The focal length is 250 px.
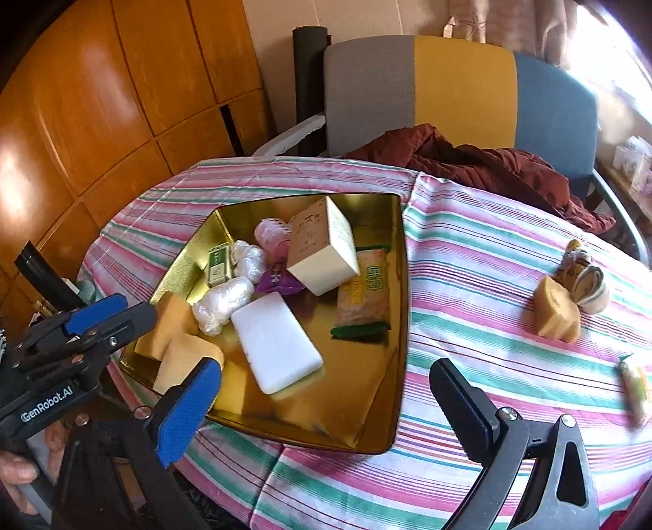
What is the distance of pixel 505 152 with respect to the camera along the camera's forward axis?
1.317 feet

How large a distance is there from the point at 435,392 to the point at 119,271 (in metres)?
0.587

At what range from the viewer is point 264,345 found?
0.701 ft

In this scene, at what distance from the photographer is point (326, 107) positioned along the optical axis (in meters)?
0.854

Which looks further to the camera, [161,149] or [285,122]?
[285,122]

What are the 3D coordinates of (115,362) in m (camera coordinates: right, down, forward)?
(-0.312, 0.114, 0.263)

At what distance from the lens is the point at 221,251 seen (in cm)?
30.9

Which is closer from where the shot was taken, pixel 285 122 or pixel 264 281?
pixel 264 281

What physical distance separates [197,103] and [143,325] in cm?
117.1

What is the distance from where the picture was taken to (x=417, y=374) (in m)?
0.200

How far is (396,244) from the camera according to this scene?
28.7 cm

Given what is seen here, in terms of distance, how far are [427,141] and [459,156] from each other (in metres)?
0.090

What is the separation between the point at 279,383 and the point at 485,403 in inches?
6.21

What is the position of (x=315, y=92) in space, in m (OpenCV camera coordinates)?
(-0.042, -0.866, 0.880)

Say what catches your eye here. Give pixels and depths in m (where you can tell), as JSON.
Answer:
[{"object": "maroon cloth", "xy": [469, 159], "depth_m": 0.443}, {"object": "white block", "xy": [275, 341], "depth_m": 0.215}, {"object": "beige box", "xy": [322, 253], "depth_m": 0.222}, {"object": "gold metal tray", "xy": [401, 261]}, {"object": "tan wedge", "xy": [556, 312]}, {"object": "snack packet", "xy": [365, 292], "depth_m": 0.238}]

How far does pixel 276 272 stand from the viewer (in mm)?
260

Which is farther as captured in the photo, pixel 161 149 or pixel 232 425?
pixel 161 149

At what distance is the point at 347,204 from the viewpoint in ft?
1.029
